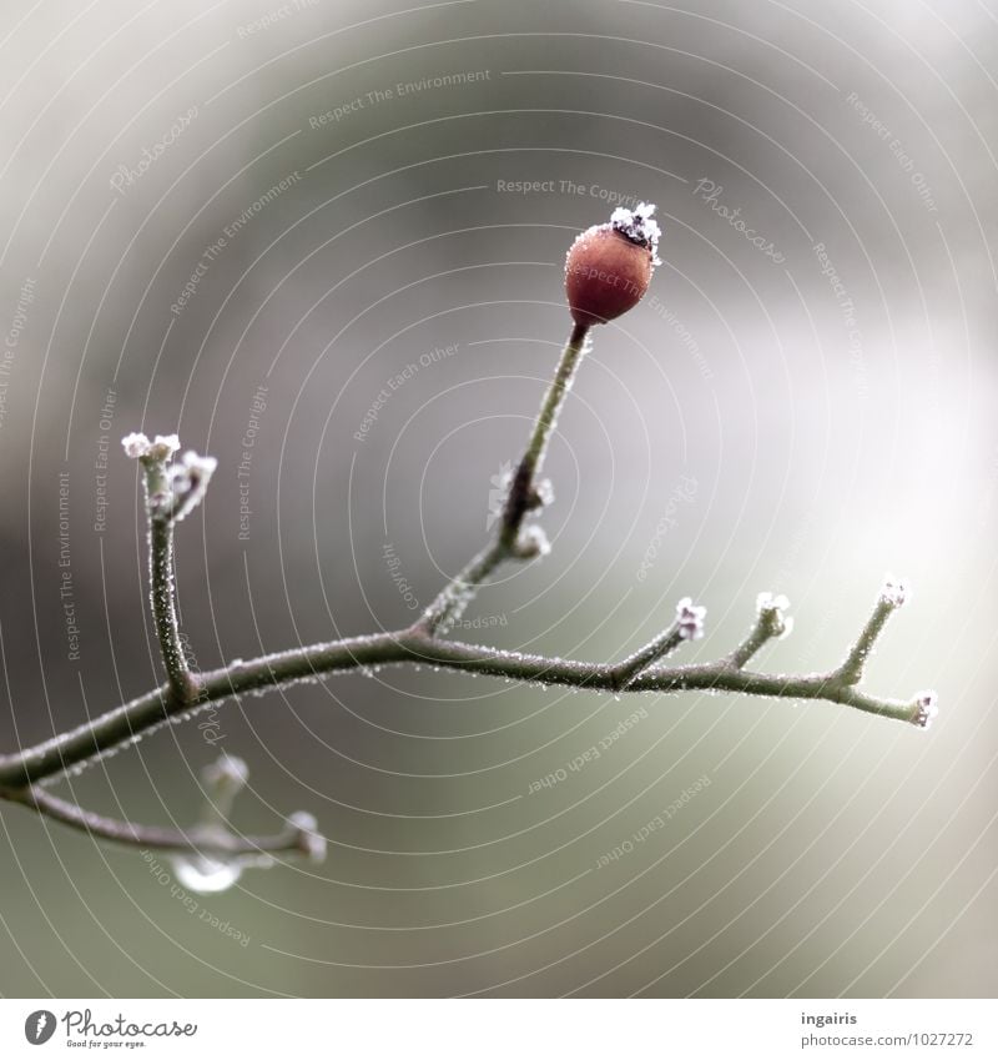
Before I go further, how long is the thin branch located at <161, 522> in centimeters?
2.2cm
the red rose hip fruit located at <611, 265> how wide
[centimeters]
0.7cm
What is the distance between the camera and the frost-covered twig located at <872, 629>?
A. 3.6cm
B. 5.6cm
C. 8.7cm
D. 13.6cm
D
So how far is the red rose hip fruit located at <611, 265> from the thin branch located at <161, 522>?
A. 2.0cm
B. 4.4cm
B
how long is the red rose hip fruit located at <611, 265> actually, not in the image
A. 2.5cm
B. 5.1cm
C. 1.2cm
C
Estimate the camera's range to the thin branch located at <161, 522>.
A. 6.1cm
B. 19.0cm
C. 13.0cm
D. 8.9cm
C
